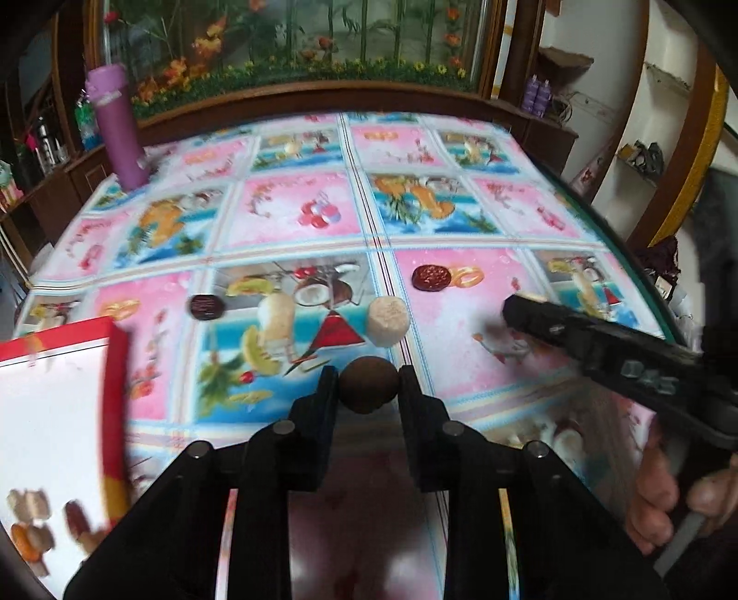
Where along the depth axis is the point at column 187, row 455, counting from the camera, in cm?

The depth of the point at column 187, row 455 is 6.0 cm.

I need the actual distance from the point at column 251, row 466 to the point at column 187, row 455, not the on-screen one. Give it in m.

The vector from the point at column 251, row 466 to the point at column 187, row 455 has a length of 0.021 m.

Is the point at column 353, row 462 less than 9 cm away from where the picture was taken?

no

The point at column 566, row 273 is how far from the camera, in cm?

The point at column 566, row 273 appears at a camera distance of 23.6 cm.

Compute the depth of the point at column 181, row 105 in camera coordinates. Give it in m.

The camera is separated from the point at column 181, row 105 by 0.770 m.

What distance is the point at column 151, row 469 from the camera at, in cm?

The range from the camera to the point at column 151, row 469 is 11.0 cm.

